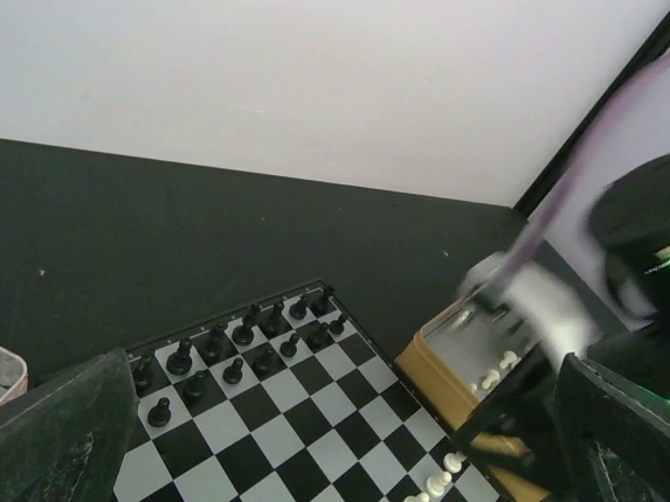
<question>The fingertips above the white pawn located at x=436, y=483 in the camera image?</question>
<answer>Yes.</answer>
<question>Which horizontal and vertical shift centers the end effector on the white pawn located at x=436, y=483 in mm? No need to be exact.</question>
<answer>72 mm to the right, 277 mm down.</answer>
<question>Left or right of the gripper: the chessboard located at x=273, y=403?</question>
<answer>Left.</answer>
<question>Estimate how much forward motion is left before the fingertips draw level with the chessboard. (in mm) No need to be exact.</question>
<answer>About 200 mm.</answer>
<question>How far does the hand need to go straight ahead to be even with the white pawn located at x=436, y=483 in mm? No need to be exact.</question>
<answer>About 170 mm.</answer>
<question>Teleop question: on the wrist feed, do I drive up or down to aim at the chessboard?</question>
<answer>Down.</answer>
